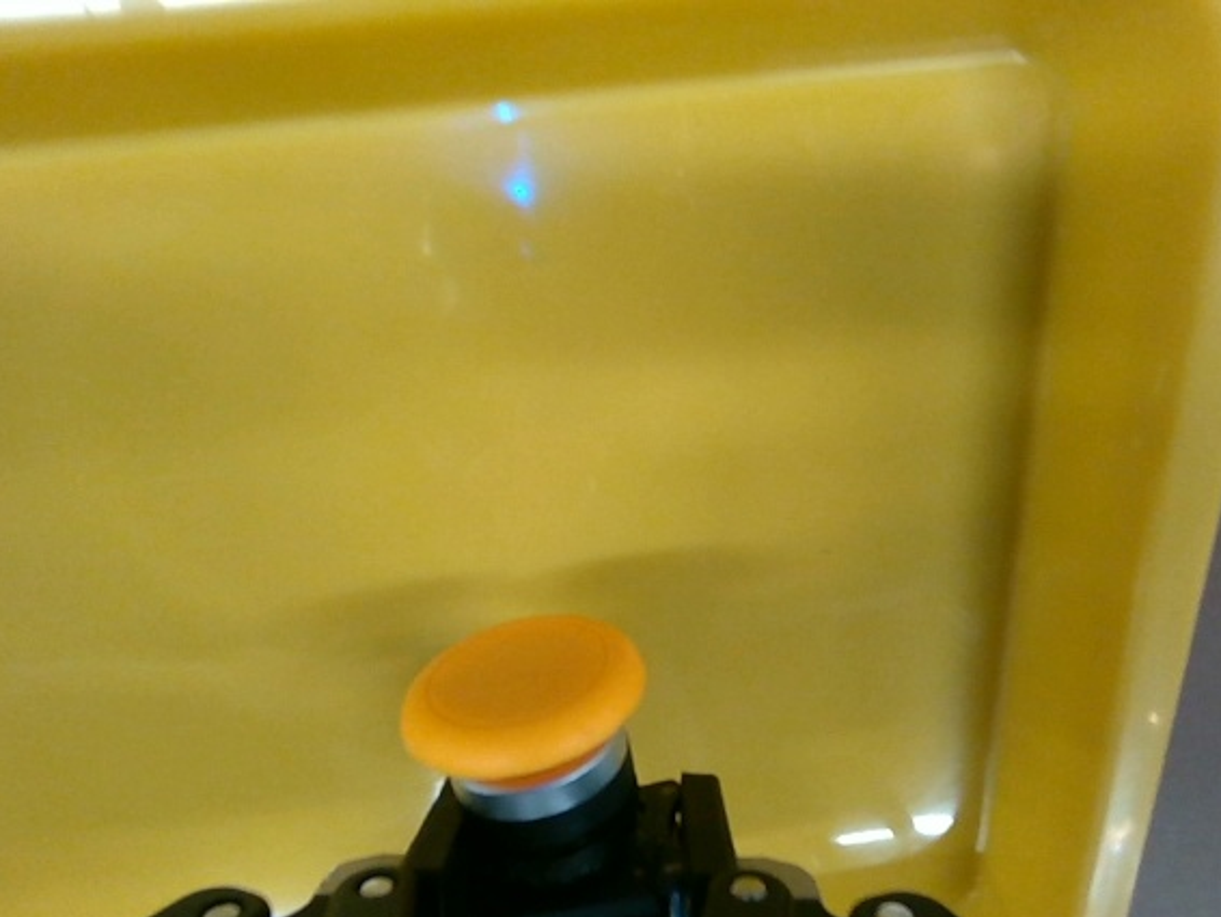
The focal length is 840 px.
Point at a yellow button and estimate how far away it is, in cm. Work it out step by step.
Location: (531, 695)
Edges: (414, 756), (632, 647)
Span in pixels = √((632 - 414)² + (756 - 647)²) = 244 px
Actual span ≈ 4.0 cm
Distance = focal length · actual span / span in pixels = 840 · 4.0 / 244 = 13.8 cm
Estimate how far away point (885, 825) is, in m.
0.224
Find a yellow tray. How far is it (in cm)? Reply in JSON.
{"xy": [803, 344], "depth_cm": 16.6}
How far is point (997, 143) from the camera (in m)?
0.153
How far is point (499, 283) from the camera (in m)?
0.156
